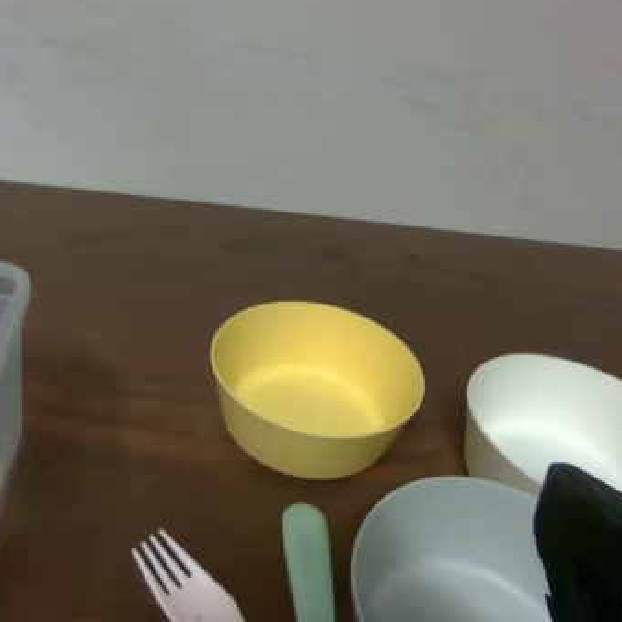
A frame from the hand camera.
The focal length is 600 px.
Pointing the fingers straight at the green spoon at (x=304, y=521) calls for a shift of 29mm to the right and 153mm down.
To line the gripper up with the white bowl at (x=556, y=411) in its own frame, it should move 190mm to the right and 148mm down.
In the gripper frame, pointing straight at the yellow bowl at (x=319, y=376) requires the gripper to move down.
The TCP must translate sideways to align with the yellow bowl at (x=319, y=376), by 48mm to the right.
